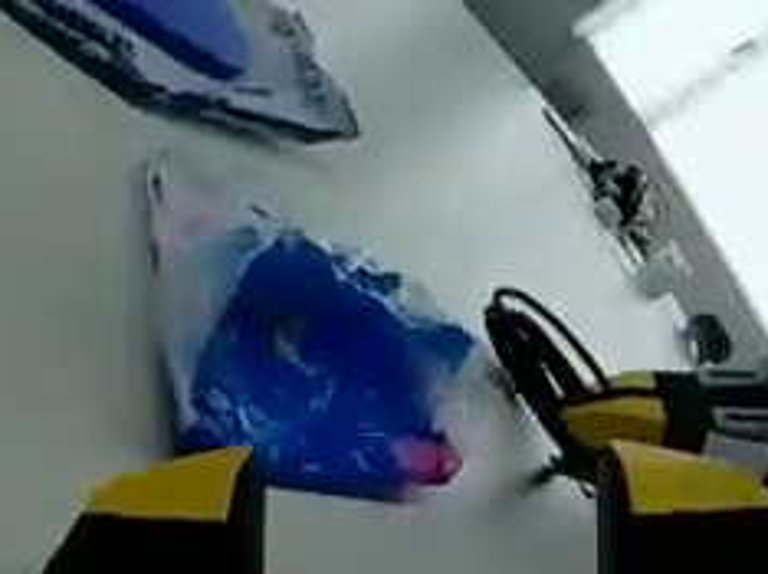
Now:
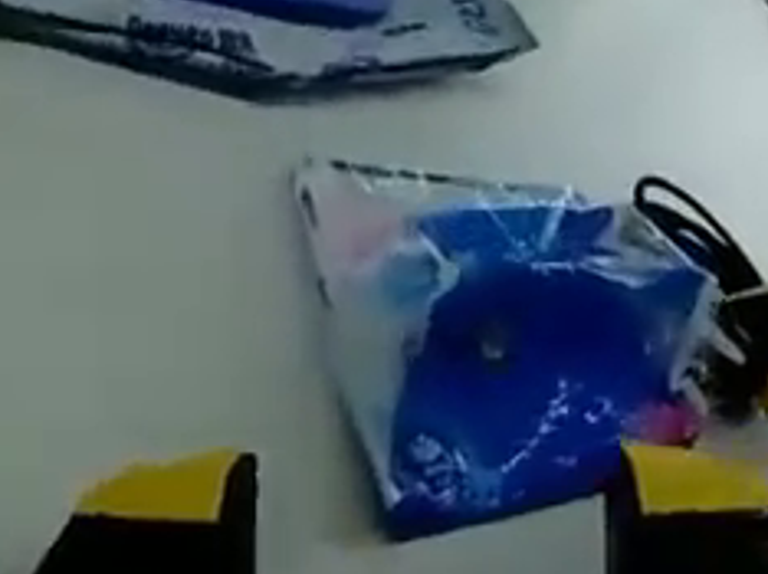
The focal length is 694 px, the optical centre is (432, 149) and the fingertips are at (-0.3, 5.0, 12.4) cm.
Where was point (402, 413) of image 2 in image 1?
[204, 365]
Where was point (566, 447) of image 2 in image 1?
[337, 442]
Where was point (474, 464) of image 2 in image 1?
[256, 428]
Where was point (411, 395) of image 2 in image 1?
[213, 352]
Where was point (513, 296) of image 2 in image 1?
[303, 299]
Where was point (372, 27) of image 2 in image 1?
[229, 82]
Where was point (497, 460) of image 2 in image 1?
[276, 434]
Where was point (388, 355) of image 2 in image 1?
[201, 314]
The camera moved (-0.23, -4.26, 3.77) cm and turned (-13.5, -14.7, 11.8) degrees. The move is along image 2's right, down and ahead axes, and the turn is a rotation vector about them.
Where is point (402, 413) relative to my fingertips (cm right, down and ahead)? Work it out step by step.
Match in image 1: (204, 365)
Lens distortion: significant, but it mostly cancels in the depth
With the camera's turn undone = (204, 365) rotated by (13.5, 14.7, -11.8) degrees = (423, 211)
Parallax in y = 211 - 413 = -202 px
Pixels from centre = 211 - 149 = 62 px
Depth = (focal length · move down - pixels from centre · move ahead) / parallax = (694 · (-4.26) - 62 · 3.77) / (-202) = (-2956.44 - 233.74) / (-202) = -3190.18 / (-202) = 15.8 cm
Right of the camera ≈ -0.7 cm
Down from the camera ≈ 6.4 cm
Offset = (right, down, depth) - fingertips = (-0.7, 6.4, 15.8) - (-0.3, 5.0, 12.4) = (-0.4, 1.4, 3.4) cm
Would the fingertips close on that exact spot? no
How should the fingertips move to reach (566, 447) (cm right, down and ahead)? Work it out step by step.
Match in image 1: (337, 442)
Lens distortion: significant, but it mostly cancels in the depth
With the camera's turn undone = (337, 442) rotated by (13.5, 14.7, -11.8) degrees = (558, 260)
Parallax in y = 260 - 447 = -187 px
Pixels from centre = 260 - 149 = 111 px
Depth = (focal length · move down - pixels from centre · move ahead) / parallax = (694 · (-4.26) - 111 · 3.77) / (-187) = (-2956.44 - 418.47) / (-187) = -3374.91 / (-187) = 18.0 cm
Right of the camera ≈ 3.8 cm
Down from the camera ≈ 8.5 cm
Offset = (right, down, depth) - fingertips = (3.8, 8.5, 18.0) - (-0.3, 5.0, 12.4) = (4.1, 3.5, 5.6) cm
Would the fingertips close on that exact spot? no
